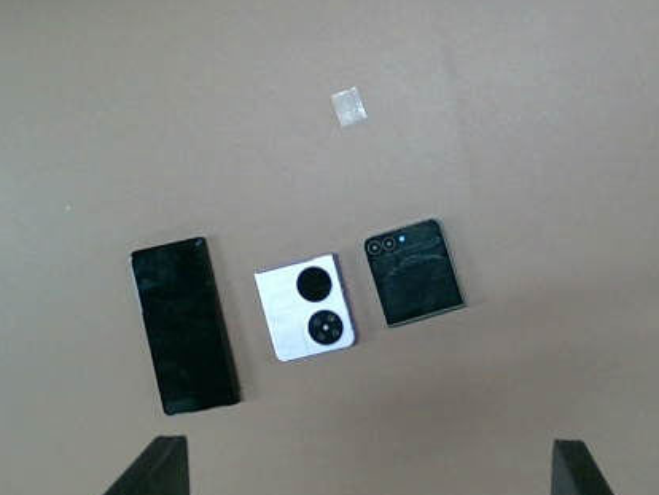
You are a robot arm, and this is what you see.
(1) Along the approach vector, what's the offset from the TCP to the small black phone at (174, 277)?
[a] 0.589 meters
[b] 0.393 meters
Solution: b
(2) does the gripper need to shift left to line up with the small black phone at (174, 277)
[a] No
[b] Yes
Solution: b
